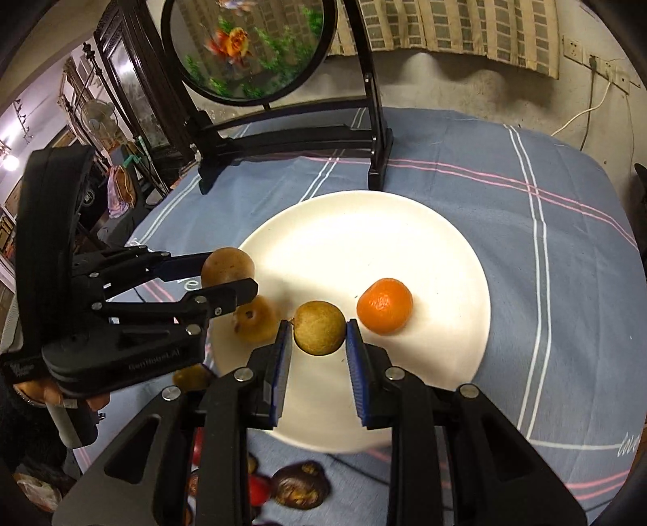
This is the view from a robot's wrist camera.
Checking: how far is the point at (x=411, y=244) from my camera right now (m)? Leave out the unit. 0.237
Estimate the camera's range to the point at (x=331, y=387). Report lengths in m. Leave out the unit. 0.188
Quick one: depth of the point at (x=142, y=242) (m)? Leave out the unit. 0.396
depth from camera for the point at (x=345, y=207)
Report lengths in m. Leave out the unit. 0.275
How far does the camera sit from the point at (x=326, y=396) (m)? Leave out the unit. 0.184
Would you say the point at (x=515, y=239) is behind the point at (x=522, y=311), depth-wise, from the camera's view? Yes.
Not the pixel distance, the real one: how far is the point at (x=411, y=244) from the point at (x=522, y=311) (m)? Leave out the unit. 0.131
